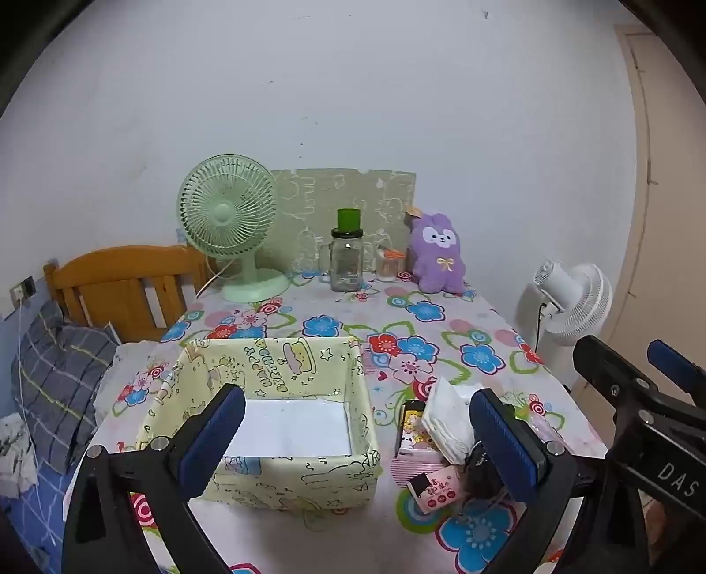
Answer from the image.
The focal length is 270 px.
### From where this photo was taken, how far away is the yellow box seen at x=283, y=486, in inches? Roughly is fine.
6 inches.

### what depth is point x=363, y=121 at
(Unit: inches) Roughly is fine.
22 inches.

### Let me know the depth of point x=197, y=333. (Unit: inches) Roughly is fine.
18 inches.

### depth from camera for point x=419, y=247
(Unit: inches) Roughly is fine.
25 inches.

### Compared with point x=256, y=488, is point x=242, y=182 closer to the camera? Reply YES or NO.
NO.

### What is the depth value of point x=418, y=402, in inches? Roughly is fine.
12 inches.

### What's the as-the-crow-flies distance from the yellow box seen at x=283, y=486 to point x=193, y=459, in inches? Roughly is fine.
5 inches.

